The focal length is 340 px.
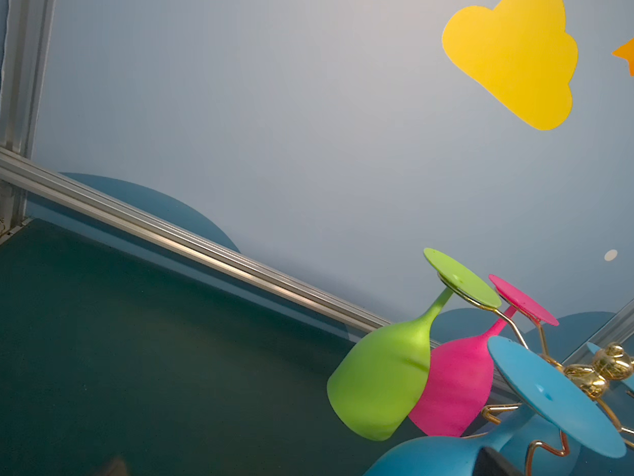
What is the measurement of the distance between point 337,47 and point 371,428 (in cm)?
44.5

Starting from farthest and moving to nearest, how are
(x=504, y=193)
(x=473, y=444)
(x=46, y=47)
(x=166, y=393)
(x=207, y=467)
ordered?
(x=504, y=193) > (x=46, y=47) > (x=166, y=393) > (x=207, y=467) > (x=473, y=444)

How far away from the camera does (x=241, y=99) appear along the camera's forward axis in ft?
1.645

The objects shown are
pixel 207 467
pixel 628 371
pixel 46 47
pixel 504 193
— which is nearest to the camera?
pixel 628 371

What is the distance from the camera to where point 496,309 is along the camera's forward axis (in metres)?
0.269

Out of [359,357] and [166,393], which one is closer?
[359,357]

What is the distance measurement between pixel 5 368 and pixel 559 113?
79.8cm

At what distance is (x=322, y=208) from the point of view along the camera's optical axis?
0.590 meters

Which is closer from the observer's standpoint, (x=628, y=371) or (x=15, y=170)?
(x=628, y=371)

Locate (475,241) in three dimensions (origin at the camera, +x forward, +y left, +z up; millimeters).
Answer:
(663, -294, -11)

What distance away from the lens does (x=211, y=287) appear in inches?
23.42

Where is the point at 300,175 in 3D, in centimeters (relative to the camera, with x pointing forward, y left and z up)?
(56.0, 2.8, 8.9)

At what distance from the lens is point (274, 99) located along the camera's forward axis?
0.508 metres

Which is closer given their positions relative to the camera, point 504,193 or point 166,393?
point 166,393

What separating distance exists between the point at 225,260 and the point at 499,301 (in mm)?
402

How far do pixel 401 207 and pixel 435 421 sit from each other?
13.55 inches

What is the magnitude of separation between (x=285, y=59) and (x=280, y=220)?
22.4cm

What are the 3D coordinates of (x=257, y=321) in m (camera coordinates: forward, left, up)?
(0.591, 0.107, -0.140)

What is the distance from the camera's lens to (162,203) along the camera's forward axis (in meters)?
0.545

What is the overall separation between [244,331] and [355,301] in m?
0.240

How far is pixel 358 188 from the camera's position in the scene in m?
0.585

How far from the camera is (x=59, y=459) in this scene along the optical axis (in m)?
0.285

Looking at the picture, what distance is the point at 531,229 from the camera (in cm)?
66.7
